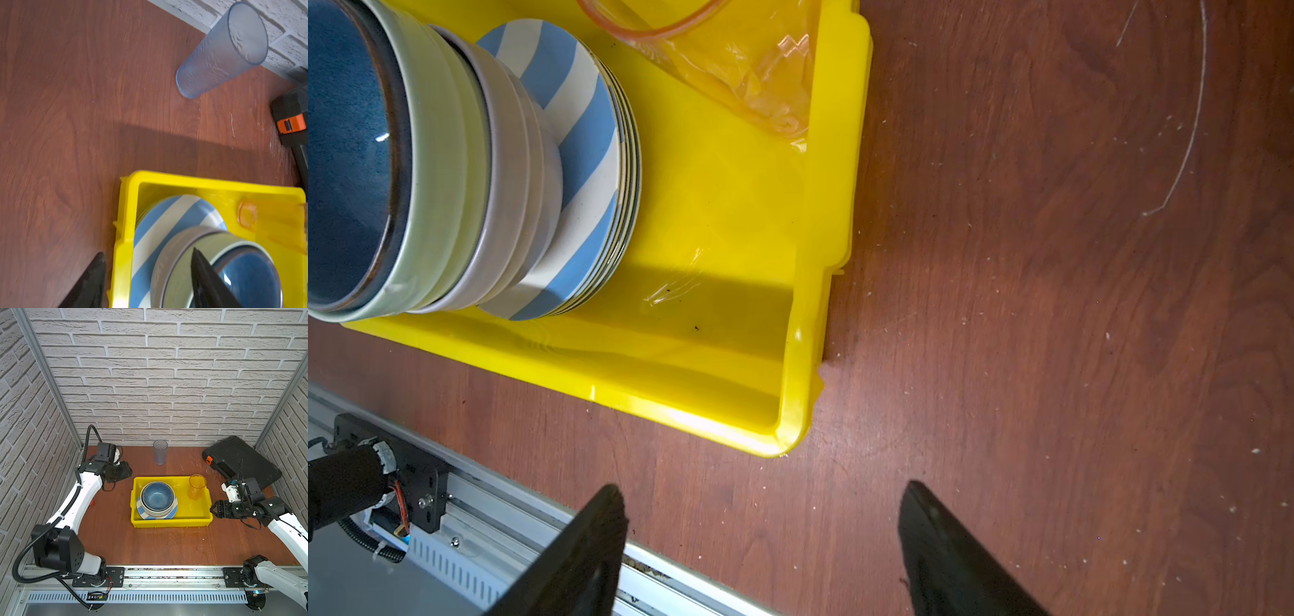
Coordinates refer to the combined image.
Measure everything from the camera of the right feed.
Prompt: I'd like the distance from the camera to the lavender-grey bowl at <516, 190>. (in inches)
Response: 7.5 in

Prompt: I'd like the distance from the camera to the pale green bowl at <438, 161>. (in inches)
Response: 6.0 in

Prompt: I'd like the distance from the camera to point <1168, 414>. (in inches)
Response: 8.3 in

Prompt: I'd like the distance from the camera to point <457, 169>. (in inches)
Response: 6.3 in

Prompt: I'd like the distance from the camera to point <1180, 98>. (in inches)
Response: 7.8 in

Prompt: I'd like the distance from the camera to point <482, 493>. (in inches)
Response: 14.1 in

